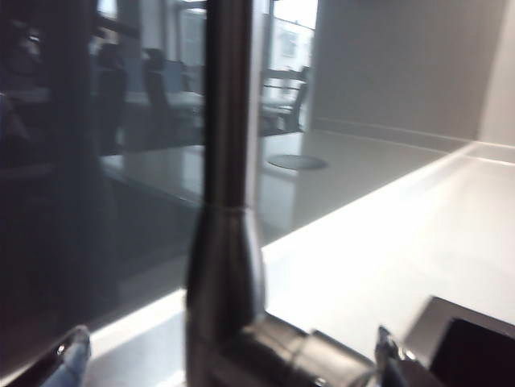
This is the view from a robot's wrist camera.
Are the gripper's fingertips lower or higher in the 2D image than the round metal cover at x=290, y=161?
lower
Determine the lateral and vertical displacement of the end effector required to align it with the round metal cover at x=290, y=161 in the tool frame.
3.3 cm to the right, 6.7 cm down
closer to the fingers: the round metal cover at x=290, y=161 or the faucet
the faucet
